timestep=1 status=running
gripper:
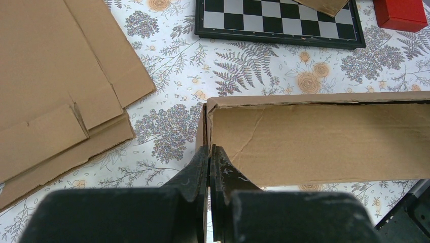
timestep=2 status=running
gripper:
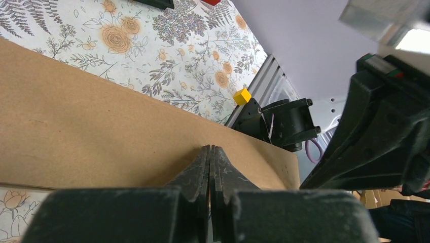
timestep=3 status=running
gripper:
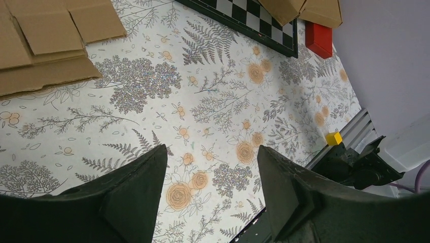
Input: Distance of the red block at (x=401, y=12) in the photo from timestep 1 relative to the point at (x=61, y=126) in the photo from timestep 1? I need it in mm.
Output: 638
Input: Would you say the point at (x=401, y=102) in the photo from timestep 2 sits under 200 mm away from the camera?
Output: yes
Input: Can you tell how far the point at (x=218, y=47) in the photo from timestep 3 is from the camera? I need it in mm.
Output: 422
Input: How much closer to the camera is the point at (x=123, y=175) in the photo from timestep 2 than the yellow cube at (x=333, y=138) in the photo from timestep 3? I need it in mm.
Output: 423
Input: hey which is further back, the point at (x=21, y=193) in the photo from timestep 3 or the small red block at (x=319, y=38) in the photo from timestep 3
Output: small red block at (x=319, y=38) in the photo from timestep 3
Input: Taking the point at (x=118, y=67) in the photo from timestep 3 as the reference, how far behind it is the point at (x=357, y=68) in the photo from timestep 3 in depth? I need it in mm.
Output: 351
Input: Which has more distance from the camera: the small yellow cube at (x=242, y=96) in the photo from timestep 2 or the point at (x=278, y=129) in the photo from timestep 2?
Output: small yellow cube at (x=242, y=96) in the photo from timestep 2
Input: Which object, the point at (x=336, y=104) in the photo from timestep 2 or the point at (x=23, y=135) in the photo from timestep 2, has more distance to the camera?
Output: point at (x=336, y=104) in the photo from timestep 2
